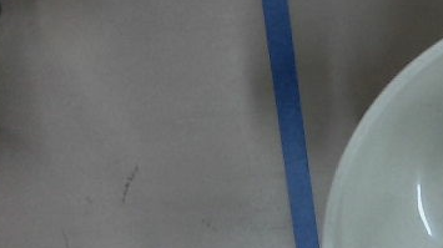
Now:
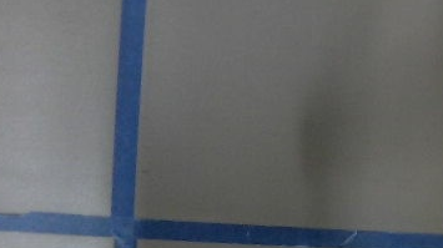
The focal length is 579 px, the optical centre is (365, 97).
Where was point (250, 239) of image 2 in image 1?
out of view
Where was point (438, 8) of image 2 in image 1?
out of view
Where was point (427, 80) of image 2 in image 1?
out of view
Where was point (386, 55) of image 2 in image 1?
out of view
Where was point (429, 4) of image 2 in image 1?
out of view
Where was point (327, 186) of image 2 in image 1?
out of view
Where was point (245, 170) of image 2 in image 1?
out of view
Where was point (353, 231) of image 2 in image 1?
out of view
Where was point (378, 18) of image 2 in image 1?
out of view
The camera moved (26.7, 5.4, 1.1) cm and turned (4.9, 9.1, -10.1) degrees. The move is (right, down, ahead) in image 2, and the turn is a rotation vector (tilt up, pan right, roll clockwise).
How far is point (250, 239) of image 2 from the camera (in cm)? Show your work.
Same point in image 1: out of view, so can't triangulate
Estimated depth ≈ 27.1 cm
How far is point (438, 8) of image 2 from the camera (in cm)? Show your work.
Same point in image 1: out of view, so can't triangulate
Estimated depth ≈ 26.9 cm
